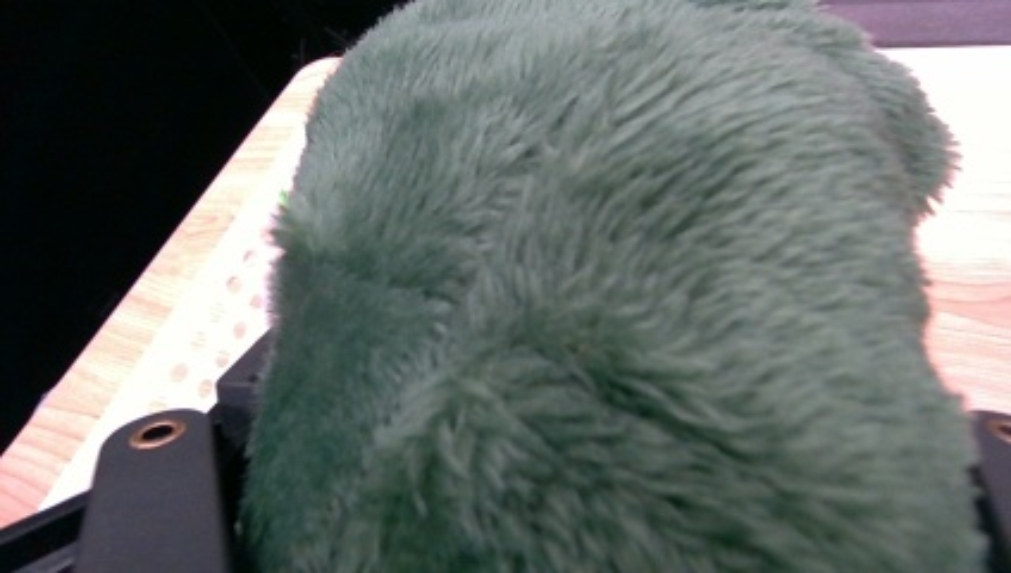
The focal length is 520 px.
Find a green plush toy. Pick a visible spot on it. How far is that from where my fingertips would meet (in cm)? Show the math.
Where the fingertips would meet: pixel (545, 316), depth ≈ 11.2 cm
Green plush toy: pixel (621, 297), depth ≈ 5.5 cm
Forward = object depth - fingertip depth = 5.5 - 11.2 = -5.7 cm
Right of the fingertips ≈ 0.3 cm
Down from the fingertips ≈ -0.5 cm
Total distance = √(forward² + right² + down²) = √((-5.7)² + 0.3² + (-0.5)²) = 5.7 cm
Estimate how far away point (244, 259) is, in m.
0.345
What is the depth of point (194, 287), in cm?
34.1
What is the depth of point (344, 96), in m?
0.075
